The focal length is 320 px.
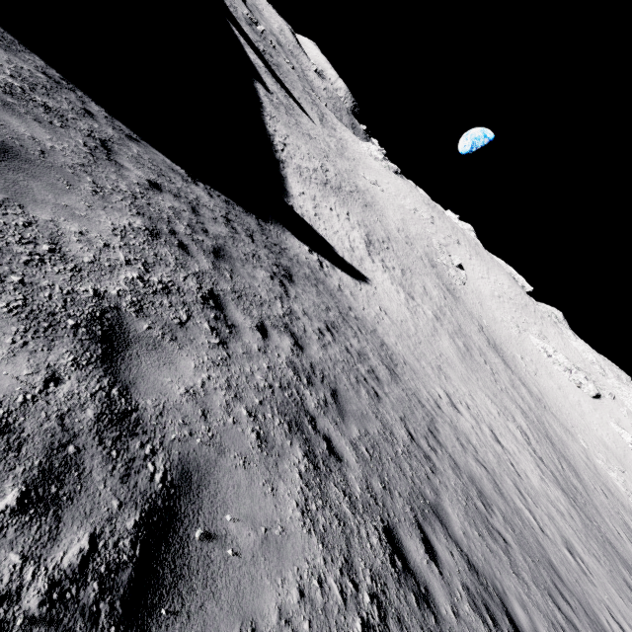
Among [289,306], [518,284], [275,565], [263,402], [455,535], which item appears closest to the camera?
[275,565]

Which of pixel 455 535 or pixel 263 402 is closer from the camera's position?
pixel 263 402

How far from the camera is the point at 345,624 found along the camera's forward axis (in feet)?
8.41

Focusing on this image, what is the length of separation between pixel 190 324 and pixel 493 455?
14.2m

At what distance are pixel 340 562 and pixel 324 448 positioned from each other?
1.41 metres

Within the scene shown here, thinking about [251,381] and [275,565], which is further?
[251,381]

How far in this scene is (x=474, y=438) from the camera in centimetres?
1323

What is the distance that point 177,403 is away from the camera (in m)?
2.87

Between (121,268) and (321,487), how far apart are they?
3.45 meters

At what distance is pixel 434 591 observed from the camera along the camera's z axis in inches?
151

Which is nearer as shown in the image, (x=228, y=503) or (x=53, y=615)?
(x=53, y=615)

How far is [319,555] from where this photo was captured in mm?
2857

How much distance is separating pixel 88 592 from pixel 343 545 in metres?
2.34

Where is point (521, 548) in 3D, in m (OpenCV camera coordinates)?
(4.92, 5.56, 7.56)

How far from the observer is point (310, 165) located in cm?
3556

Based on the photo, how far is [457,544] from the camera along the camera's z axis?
533 centimetres

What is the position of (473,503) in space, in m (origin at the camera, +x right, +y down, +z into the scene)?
(3.75, 4.45, 7.52)

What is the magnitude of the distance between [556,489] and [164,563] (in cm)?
2151

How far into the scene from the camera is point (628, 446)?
143 feet

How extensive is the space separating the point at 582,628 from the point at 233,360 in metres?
9.41

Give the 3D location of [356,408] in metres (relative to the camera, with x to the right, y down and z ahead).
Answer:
(0.84, 1.88, 6.45)

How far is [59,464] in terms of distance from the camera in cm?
185

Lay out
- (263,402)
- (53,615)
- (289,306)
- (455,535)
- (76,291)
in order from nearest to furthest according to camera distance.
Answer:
(53,615)
(76,291)
(263,402)
(455,535)
(289,306)
